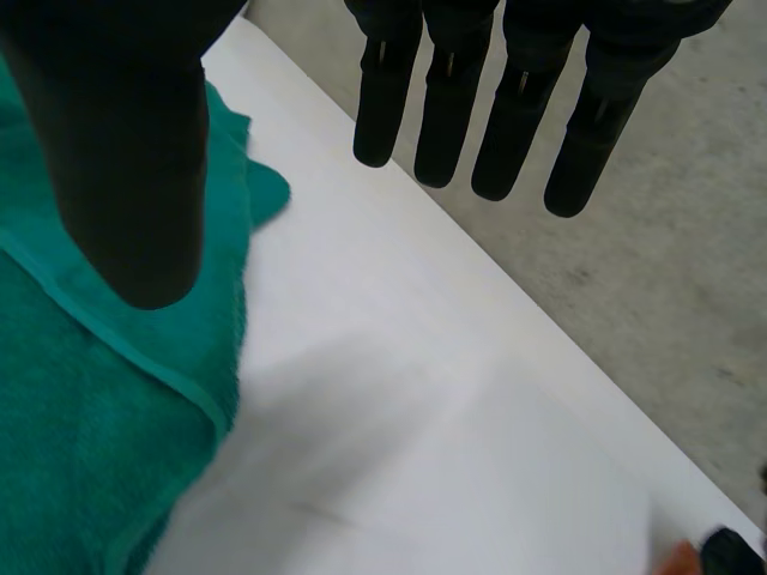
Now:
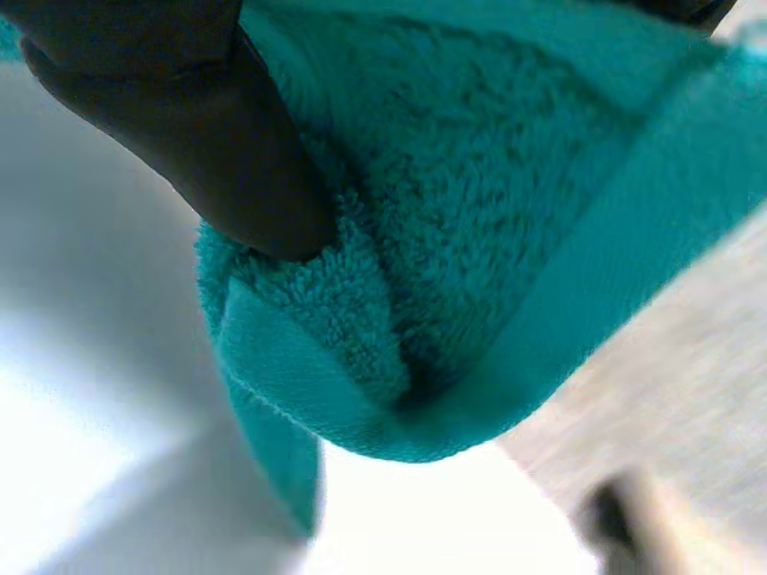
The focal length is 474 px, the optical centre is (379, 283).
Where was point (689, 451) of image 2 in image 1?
out of view
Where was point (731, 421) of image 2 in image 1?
out of view
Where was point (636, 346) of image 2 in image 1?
out of view
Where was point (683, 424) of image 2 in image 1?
out of view
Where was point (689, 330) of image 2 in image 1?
out of view
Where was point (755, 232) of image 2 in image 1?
out of view
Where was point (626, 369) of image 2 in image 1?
out of view
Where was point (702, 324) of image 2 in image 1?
out of view
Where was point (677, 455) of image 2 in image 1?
out of view
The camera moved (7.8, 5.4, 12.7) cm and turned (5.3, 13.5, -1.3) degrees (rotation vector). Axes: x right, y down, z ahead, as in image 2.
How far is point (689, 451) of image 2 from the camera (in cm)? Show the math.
Match in image 1: out of view, so can't triangulate
Estimated depth ≈ 47.4 cm
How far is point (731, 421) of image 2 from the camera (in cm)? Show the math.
Match in image 1: out of view, so can't triangulate
Estimated depth ≈ 45.9 cm
